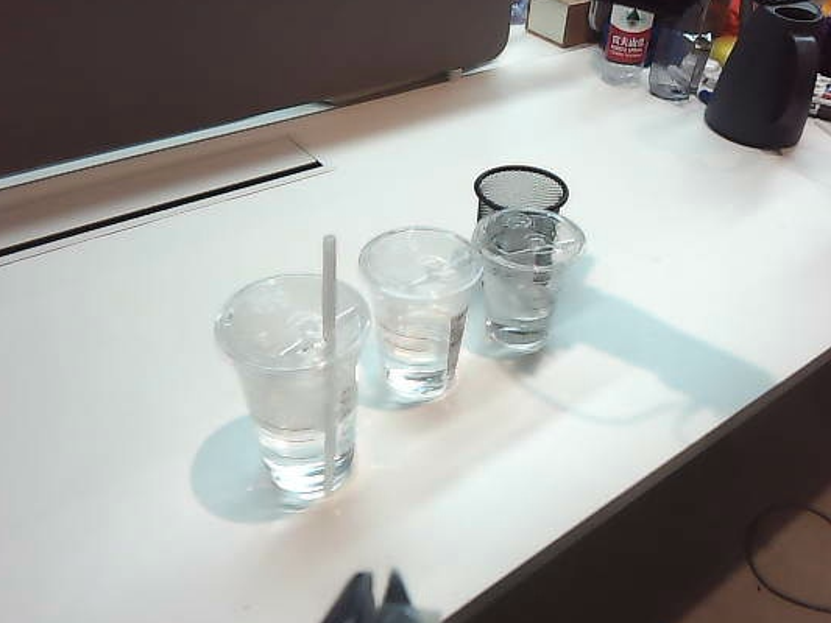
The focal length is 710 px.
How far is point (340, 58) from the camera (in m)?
0.972
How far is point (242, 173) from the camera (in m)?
0.870
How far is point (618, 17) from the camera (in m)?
1.091
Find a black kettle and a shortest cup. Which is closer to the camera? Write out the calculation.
Black kettle: pixel (764, 91), depth ≈ 95.1 cm
Shortest cup: pixel (529, 246), depth ≈ 60.1 cm
Depths: 60.1 < 95.1
Closer to the camera: shortest cup
